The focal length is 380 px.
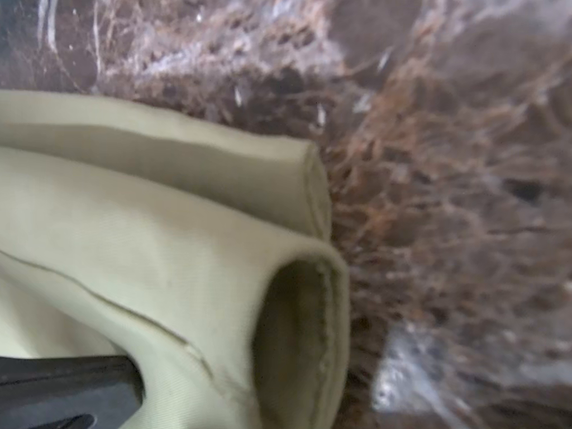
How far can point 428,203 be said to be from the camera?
0.227ft

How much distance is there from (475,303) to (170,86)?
0.279 ft

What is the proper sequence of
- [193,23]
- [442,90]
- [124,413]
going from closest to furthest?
[442,90] < [193,23] < [124,413]

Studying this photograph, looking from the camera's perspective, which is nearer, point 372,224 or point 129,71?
point 372,224

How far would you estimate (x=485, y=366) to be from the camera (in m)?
0.067

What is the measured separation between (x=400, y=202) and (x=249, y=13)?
4.9 cm

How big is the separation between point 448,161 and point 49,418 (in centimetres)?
12.3

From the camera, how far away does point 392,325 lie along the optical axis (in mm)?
75

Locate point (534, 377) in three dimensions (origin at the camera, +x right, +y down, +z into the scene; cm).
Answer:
(4.0, 2.5, 6.4)

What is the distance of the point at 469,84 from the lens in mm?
64

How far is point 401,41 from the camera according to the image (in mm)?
69

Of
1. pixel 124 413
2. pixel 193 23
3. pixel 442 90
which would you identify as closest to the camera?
pixel 442 90

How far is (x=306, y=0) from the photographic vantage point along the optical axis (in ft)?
0.253

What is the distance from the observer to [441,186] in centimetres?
6.8

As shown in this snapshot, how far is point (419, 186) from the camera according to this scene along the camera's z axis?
0.070m

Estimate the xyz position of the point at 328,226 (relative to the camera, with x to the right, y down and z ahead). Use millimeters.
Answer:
(8, 3, 79)

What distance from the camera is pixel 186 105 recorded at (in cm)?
9.8

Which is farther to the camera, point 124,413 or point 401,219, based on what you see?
point 124,413

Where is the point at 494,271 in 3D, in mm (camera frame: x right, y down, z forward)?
(33, 9, 65)

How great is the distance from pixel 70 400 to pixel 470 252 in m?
0.113
